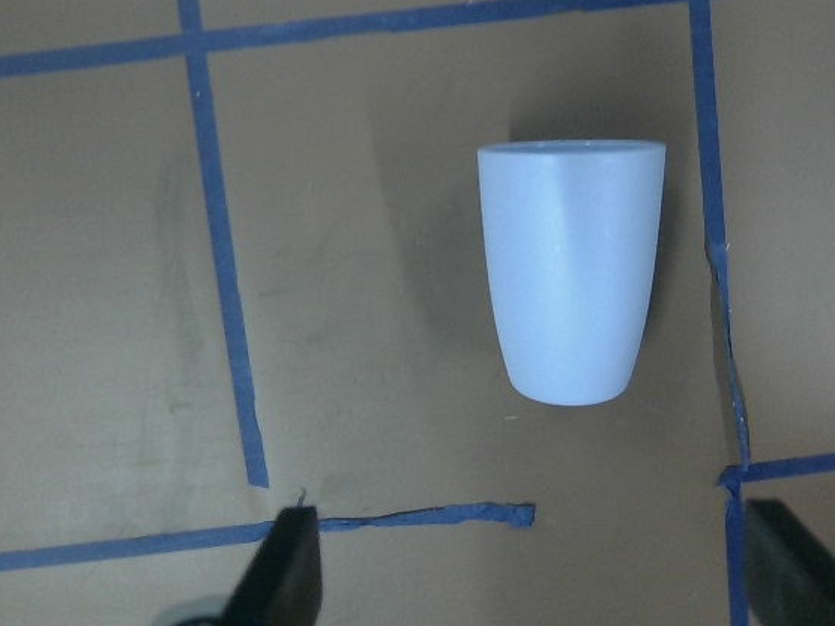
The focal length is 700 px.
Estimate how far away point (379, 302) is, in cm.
34.0
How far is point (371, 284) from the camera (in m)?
0.338
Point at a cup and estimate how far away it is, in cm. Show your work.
Location: (569, 206)
Edges: (488, 272), (652, 272)
Span in the image = 652 - 488 = 164 px
Actual span: about 6.7 cm
Depth = focal length * actual span / span in the image = 700 * 6.7 / 164 = 28.6 cm
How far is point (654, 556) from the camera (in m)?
0.361
